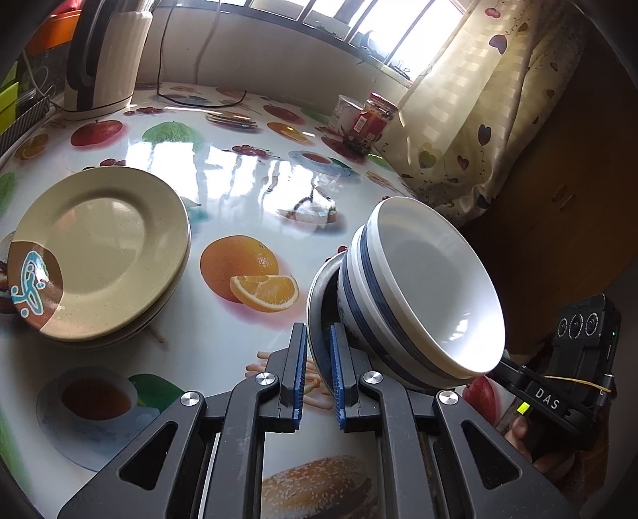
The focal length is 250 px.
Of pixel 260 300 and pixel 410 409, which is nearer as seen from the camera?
pixel 410 409

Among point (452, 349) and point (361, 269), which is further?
point (452, 349)

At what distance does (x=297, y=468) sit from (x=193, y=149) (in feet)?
1.088

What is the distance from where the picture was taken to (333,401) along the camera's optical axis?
15.4cm

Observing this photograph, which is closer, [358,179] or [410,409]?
[410,409]

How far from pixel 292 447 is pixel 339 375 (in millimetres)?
89

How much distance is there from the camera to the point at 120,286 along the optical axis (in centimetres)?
10.7

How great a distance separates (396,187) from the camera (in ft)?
1.479

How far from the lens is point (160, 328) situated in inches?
5.15

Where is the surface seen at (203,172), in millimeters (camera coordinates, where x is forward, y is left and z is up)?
(232, 123, 104)

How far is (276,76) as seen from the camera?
47.5cm

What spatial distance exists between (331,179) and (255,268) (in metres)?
0.213

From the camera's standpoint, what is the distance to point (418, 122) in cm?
54.1

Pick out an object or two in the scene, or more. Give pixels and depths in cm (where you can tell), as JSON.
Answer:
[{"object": "shallow dish", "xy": [316, 292]}, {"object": "glossy fruit-print table", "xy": [247, 188], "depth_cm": 24.8}]

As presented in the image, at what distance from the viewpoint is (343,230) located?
278mm

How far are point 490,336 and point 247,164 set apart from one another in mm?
301

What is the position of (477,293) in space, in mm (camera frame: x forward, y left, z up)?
(147, -115, -18)

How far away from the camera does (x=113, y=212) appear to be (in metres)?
0.131
